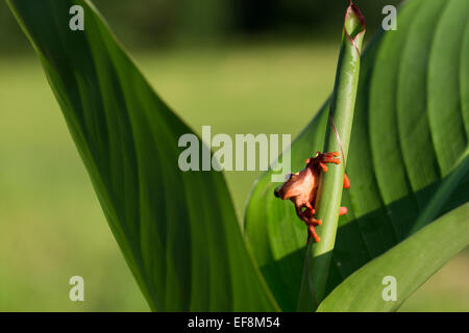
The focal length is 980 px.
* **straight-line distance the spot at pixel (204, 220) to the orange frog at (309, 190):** 35 mm
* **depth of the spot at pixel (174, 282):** 319 mm
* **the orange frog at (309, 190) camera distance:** 290 mm
